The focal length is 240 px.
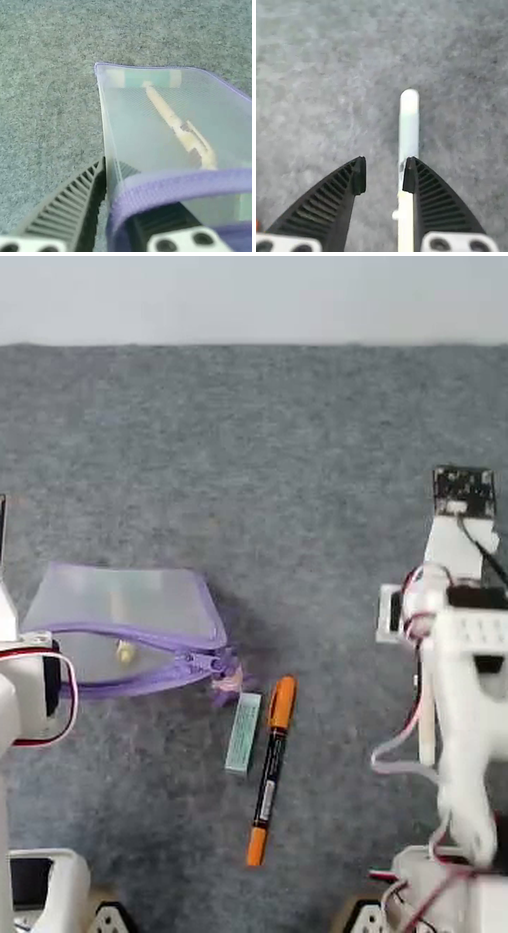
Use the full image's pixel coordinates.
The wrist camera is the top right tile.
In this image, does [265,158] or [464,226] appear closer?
[464,226]

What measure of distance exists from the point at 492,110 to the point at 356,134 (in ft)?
0.30

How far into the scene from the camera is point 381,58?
158mm

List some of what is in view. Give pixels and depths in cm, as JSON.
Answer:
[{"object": "white stick", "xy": [409, 126], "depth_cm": 14.9}]

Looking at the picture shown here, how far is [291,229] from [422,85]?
0.12 metres

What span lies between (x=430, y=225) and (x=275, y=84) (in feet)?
0.44

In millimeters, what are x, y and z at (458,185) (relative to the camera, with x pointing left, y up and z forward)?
(-51, -40, 157)

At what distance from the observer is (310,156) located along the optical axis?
0.529 feet

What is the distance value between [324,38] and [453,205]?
0.13m

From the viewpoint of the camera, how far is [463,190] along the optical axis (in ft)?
0.51

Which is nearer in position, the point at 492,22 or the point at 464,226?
the point at 464,226

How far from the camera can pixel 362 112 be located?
0.16m

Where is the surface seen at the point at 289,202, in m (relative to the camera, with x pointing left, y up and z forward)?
(0.063, -0.052, 0.162)

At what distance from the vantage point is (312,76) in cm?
16.1

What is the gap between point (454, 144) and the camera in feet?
0.51

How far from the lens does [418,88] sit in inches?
6.19

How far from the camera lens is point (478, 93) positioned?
0.509 feet

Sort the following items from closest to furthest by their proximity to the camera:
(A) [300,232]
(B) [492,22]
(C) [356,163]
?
(A) [300,232] < (C) [356,163] < (B) [492,22]
